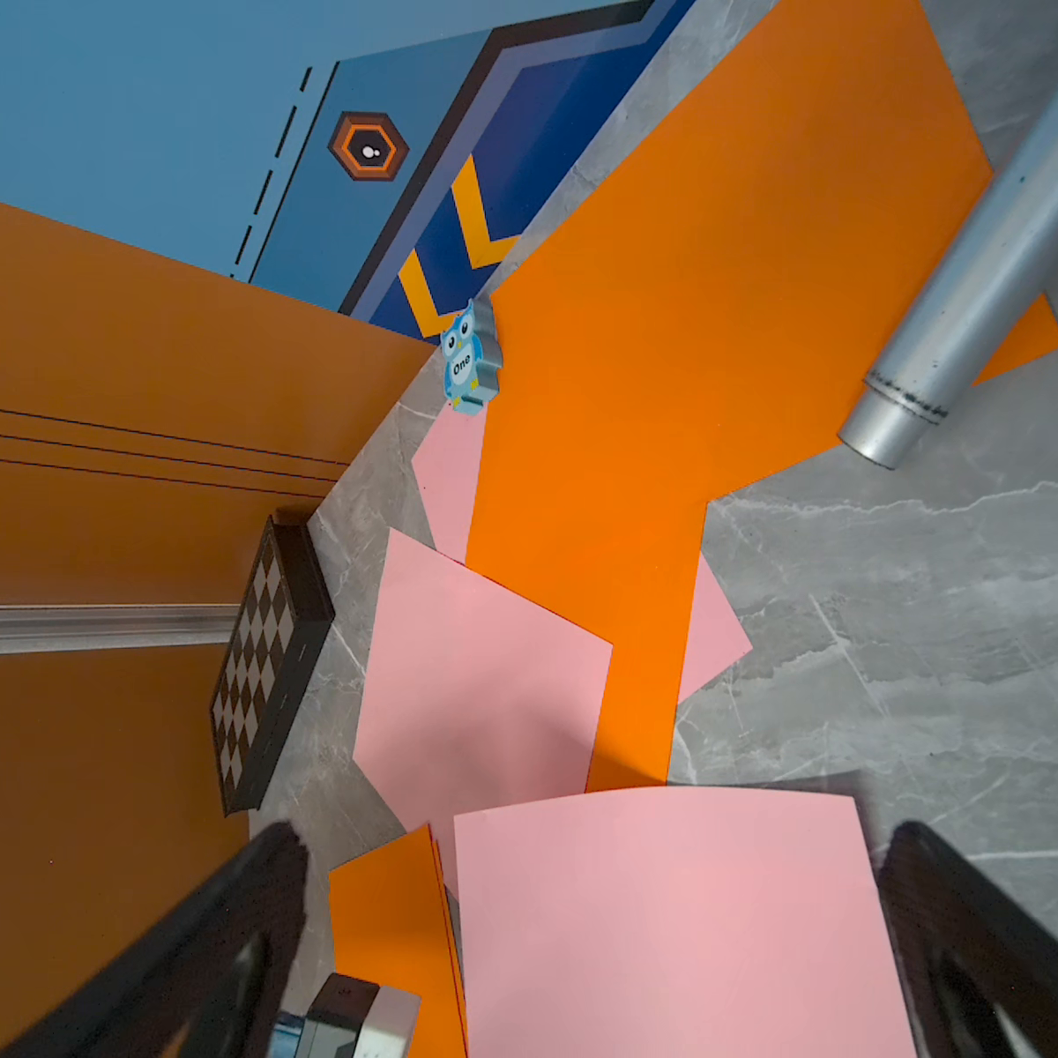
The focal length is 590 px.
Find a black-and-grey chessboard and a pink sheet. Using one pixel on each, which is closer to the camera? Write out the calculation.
Black-and-grey chessboard: at (286, 619), depth: about 61.9 cm
Pink sheet: at (674, 916), depth: about 28.8 cm
Comparison: 28.8 < 61.9
Answer: pink sheet
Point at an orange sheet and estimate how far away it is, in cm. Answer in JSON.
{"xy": [704, 310], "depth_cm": 31.2}
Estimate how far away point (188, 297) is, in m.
0.435
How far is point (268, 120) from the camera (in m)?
0.350
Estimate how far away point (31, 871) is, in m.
0.669
